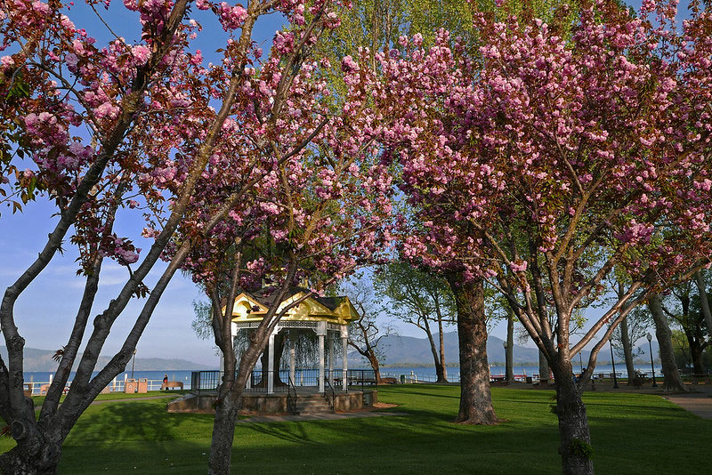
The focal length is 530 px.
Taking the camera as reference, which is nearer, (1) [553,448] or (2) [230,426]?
(2) [230,426]

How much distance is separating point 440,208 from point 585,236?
26.1 feet

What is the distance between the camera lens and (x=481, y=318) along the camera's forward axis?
16297mm

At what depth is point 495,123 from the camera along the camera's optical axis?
10.4 m

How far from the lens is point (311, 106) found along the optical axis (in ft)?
32.7

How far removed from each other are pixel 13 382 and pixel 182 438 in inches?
485

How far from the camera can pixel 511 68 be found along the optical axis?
34.2 ft

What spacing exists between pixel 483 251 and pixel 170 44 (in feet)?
24.3

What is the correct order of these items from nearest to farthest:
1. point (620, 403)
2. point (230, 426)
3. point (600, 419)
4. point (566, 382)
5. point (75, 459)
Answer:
point (230, 426) < point (566, 382) < point (75, 459) < point (600, 419) < point (620, 403)

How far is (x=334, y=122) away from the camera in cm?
1062

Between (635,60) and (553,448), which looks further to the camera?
(553,448)

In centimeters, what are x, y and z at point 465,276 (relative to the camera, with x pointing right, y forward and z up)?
(232, 1123, -82)

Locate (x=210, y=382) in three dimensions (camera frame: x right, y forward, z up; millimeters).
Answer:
(-7493, 27234, -7493)

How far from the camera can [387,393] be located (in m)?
31.3

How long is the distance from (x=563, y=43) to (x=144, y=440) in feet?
49.7

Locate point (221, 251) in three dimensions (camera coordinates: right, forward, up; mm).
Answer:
(-2480, 9727, -254)

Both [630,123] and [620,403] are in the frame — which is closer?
[630,123]

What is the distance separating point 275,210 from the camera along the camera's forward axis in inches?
385

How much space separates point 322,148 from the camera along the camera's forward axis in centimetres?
1095

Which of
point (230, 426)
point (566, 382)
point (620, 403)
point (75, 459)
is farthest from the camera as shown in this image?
point (620, 403)

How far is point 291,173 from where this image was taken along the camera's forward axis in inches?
416

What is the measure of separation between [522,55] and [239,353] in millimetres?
29004

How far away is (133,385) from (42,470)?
35395mm
